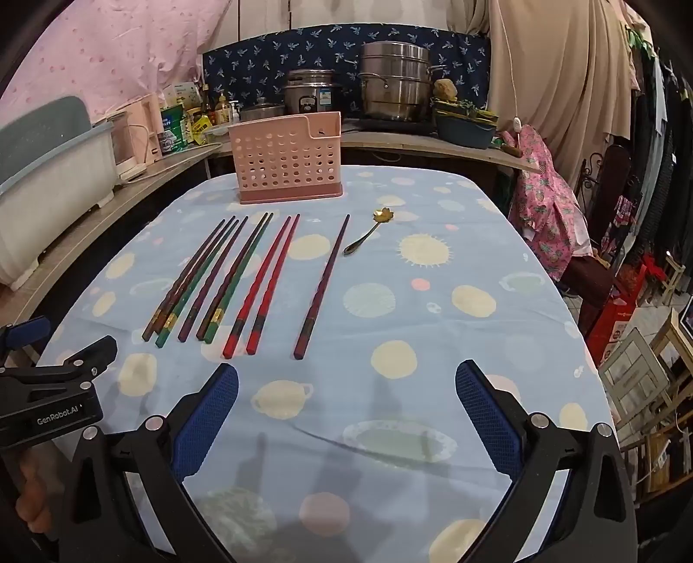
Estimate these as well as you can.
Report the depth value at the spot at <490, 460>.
Its depth is about 13.6 cm.

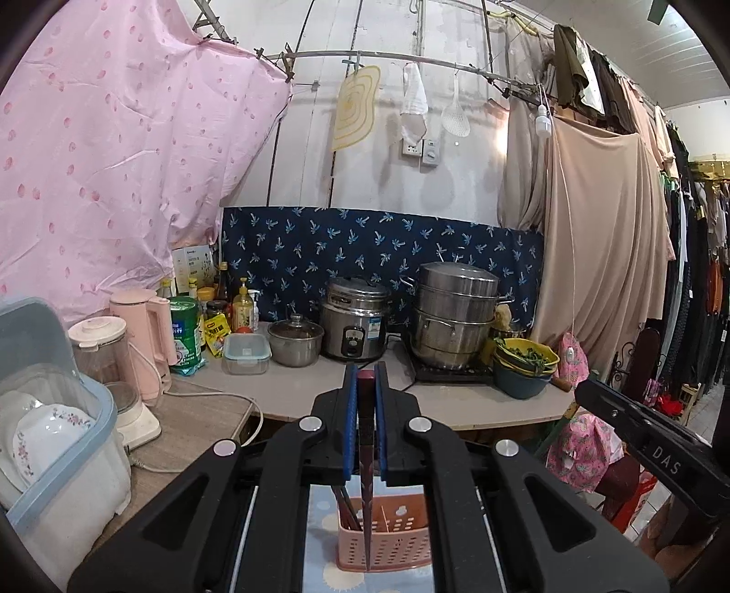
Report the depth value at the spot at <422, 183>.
Its depth is about 120.6 cm.

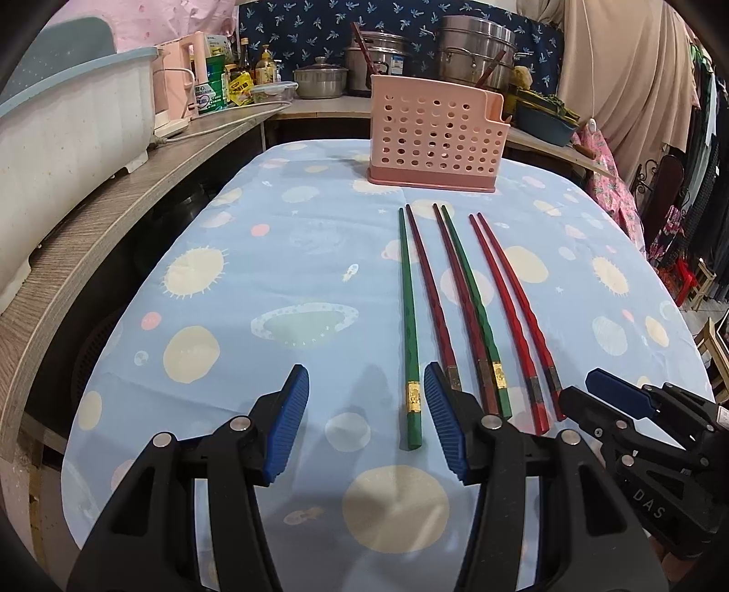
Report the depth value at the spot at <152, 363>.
Its depth is about 15.7 cm.

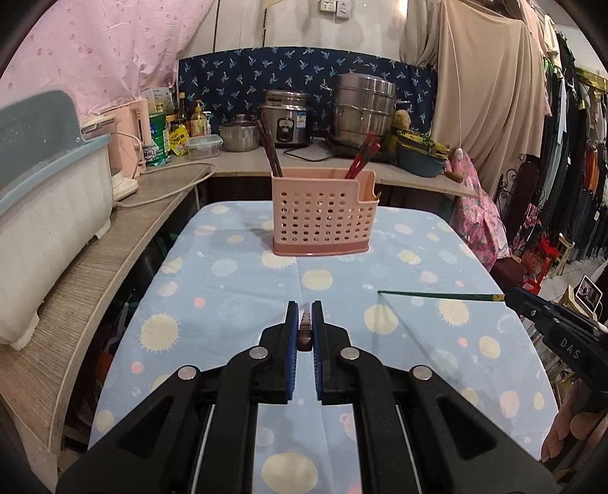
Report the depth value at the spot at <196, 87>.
Its depth is about 97.6 cm.

